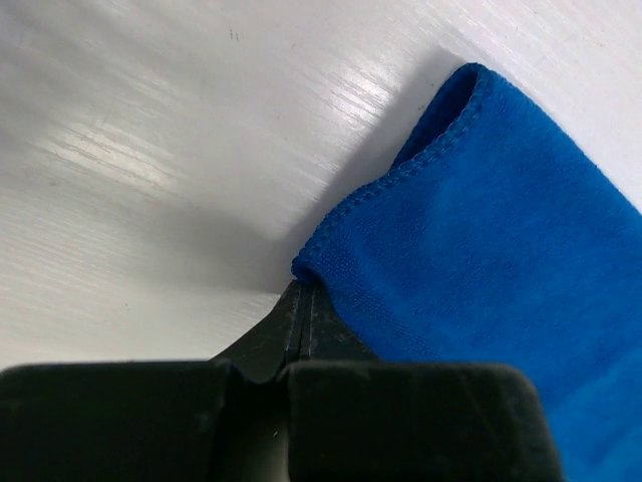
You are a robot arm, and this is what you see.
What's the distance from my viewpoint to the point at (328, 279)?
Somewhere near 13.7 cm.

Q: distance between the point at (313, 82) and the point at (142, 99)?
Somewhere around 4.8 cm.

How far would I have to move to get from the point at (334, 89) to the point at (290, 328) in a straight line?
About 7.1 cm, straight-line.

